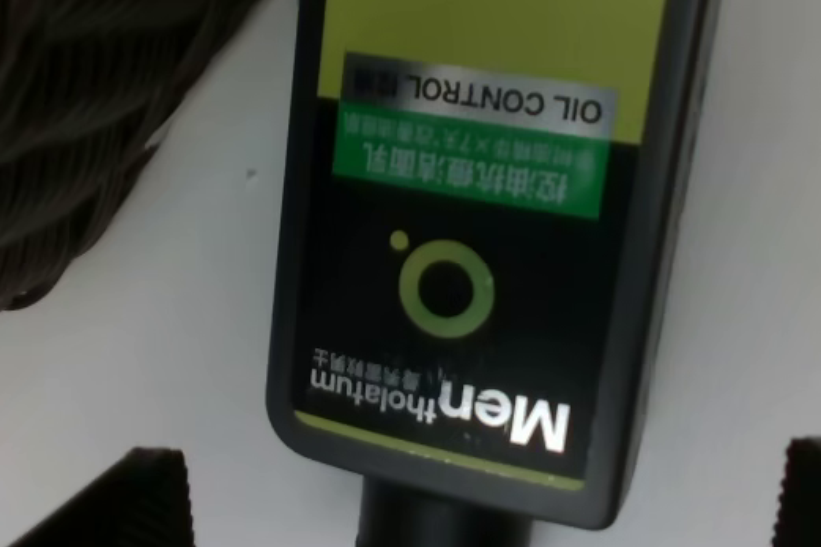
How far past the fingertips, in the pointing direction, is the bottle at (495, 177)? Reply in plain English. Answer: 1.3 inches.
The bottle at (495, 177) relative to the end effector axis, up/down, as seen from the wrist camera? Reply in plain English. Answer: Should be 1.1 inches up.
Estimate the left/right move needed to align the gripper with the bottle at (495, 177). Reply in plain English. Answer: 0.1 inches right, roughly.
